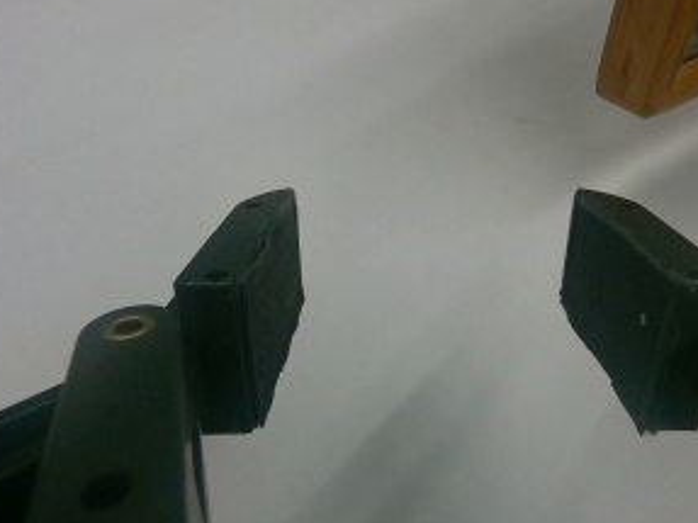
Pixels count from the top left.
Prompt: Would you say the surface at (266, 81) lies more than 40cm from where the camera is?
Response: No

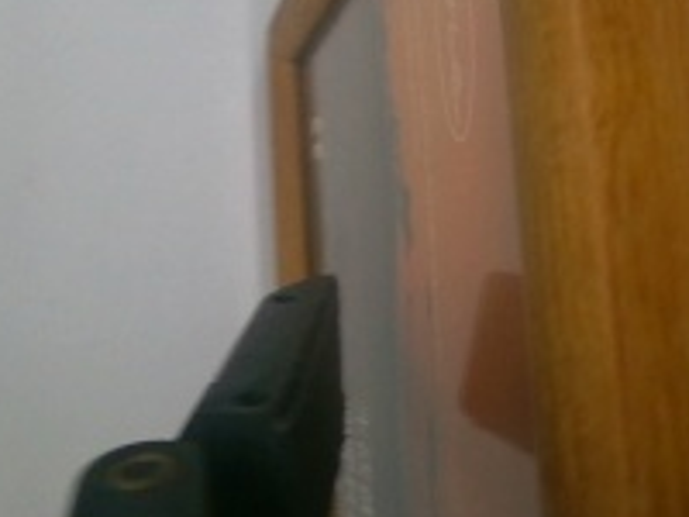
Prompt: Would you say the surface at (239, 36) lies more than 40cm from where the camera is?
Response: No

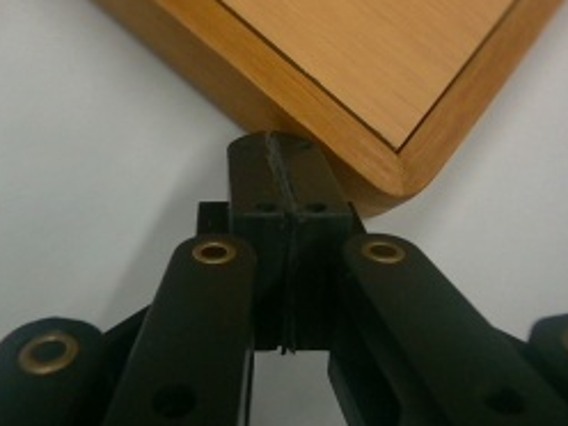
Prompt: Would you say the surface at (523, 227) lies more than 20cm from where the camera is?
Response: No

